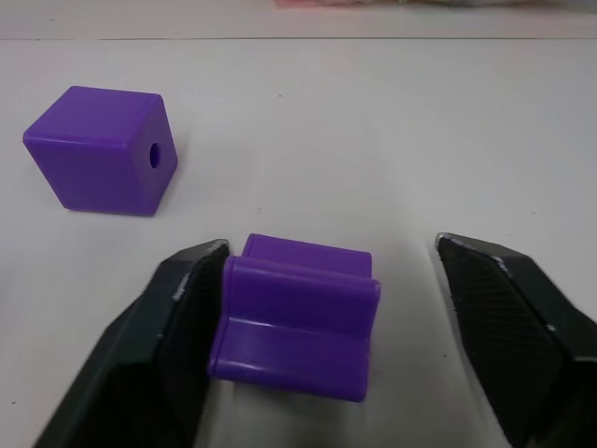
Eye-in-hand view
How wide is the purple block, for grasping purposes? -> ~3.1 centimeters
What depth does the camera see the purple block at? -> ~7.4 centimeters
